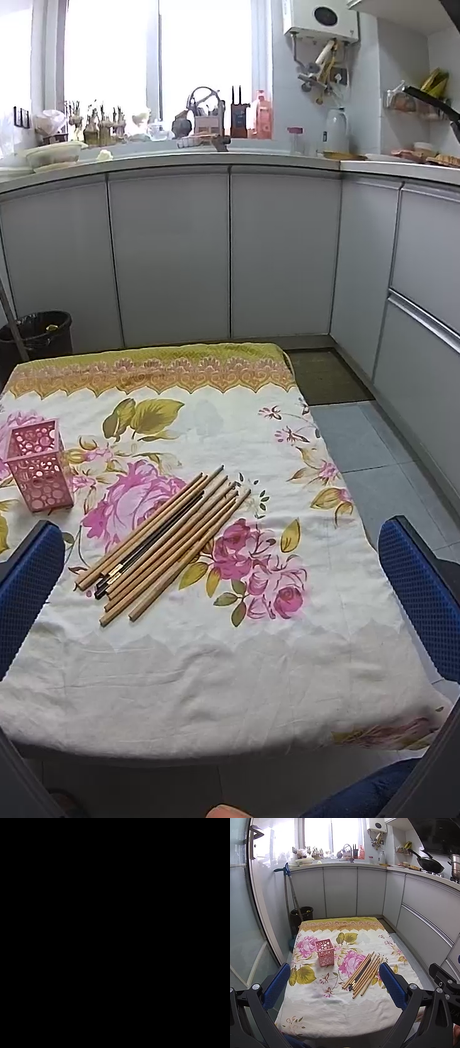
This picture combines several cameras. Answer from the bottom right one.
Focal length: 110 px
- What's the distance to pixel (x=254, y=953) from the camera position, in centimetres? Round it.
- That's 32 centimetres.
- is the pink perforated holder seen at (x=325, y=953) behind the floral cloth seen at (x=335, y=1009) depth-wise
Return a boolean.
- True
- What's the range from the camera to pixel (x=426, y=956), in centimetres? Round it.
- It's roughly 75 centimetres from the lens.
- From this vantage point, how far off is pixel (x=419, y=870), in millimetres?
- Approximately 907 millimetres.
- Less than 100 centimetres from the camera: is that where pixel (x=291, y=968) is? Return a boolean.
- True
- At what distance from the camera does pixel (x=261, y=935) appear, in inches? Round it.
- About 15 inches.
